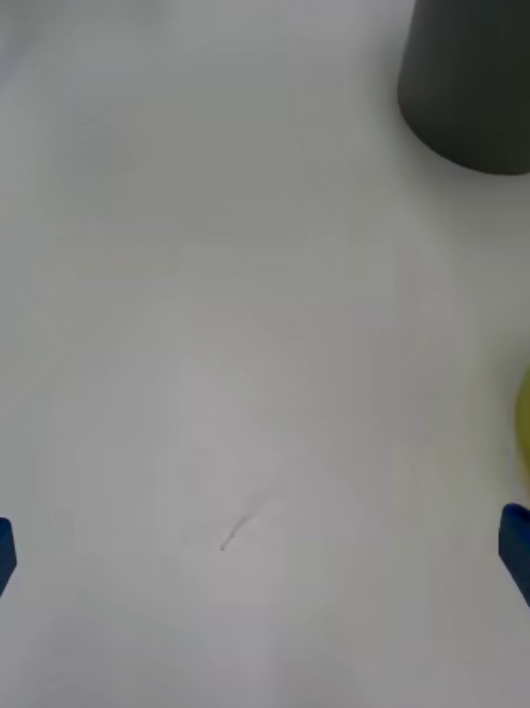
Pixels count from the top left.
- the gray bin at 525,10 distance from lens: 38.1 cm
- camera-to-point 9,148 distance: 48.0 cm
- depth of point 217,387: 41.8 cm
